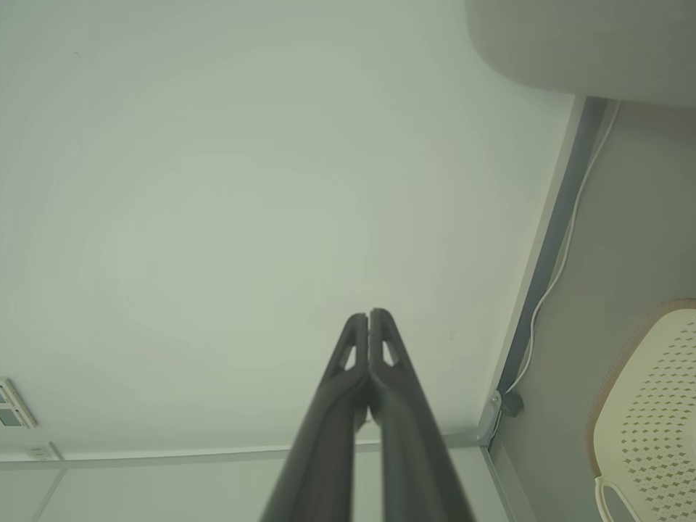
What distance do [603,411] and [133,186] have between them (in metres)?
0.854

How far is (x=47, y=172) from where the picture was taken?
0.650m

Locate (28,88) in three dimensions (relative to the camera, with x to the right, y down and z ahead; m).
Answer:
(-0.516, -0.278, 0.590)

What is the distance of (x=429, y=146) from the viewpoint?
2.265 ft

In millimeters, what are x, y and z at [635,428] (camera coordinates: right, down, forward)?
(409, 237, 462)

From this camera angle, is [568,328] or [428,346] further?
[428,346]

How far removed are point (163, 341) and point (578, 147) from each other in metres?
0.996

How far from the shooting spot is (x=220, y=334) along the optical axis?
2.761ft

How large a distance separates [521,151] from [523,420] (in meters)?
0.711

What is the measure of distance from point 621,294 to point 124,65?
92.8 cm

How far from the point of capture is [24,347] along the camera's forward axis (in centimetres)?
81.5

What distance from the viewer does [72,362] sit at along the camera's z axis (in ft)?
2.766

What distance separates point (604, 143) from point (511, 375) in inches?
24.77

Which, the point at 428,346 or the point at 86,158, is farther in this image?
the point at 428,346

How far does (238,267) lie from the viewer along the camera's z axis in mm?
769

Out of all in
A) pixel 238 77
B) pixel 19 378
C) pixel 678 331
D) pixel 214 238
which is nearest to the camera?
pixel 678 331

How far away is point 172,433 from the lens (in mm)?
977

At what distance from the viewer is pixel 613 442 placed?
1.520 feet

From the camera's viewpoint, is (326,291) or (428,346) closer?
(326,291)

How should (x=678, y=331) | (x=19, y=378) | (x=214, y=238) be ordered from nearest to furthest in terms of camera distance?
(x=678, y=331) < (x=214, y=238) < (x=19, y=378)

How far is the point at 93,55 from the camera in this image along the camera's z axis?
1.902 feet

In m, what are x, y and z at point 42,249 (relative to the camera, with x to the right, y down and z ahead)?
(-0.605, -0.022, 0.713)

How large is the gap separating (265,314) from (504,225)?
22.69 inches
